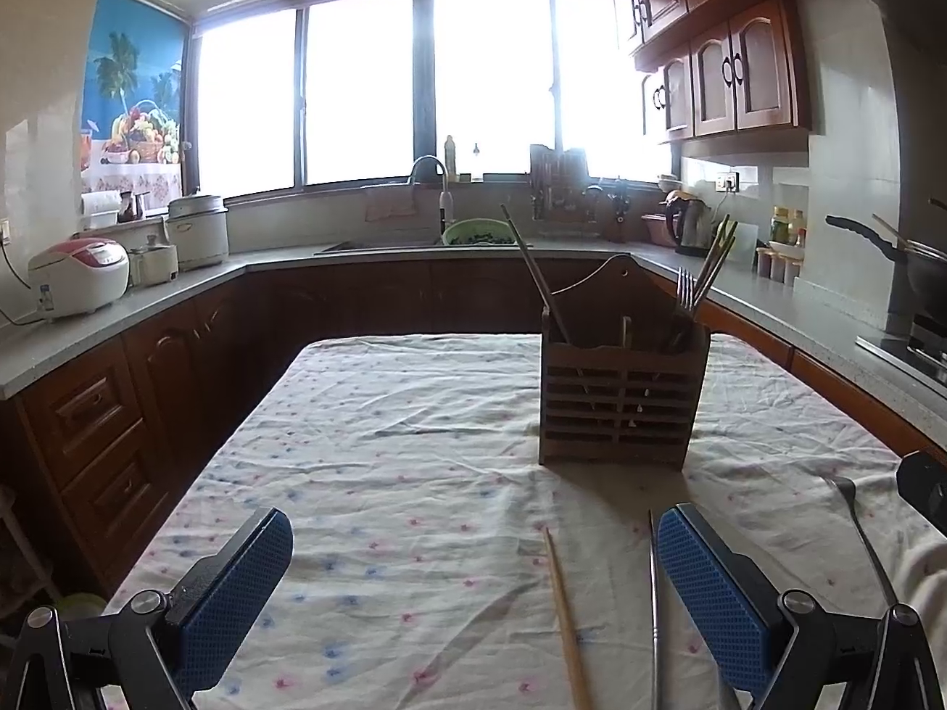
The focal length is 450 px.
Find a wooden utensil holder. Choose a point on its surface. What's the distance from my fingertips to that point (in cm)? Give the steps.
Where the fingertips would meet: at (469, 496), depth ≈ 13.1 cm
Wooden utensil holder: at (623, 397), depth ≈ 37.1 cm
Forward = object depth − fingertip depth = 37.1 − 13.1 = 24.0 cm
Right of the fingertips ≈ 13.2 cm
Down from the fingertips ≈ -1.9 cm
Distance = √(forward² + right² + down²) = √(24.0² + 13.2² + (-1.9)²) = 27.5 cm
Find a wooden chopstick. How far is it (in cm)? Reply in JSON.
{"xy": [576, 672], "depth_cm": 20.7}
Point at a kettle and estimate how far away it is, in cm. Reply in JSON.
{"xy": [685, 230], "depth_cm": 151.1}
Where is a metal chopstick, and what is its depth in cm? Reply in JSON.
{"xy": [656, 655], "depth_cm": 20.8}
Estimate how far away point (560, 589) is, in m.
0.266
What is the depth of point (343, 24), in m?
1.743
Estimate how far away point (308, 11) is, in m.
1.679
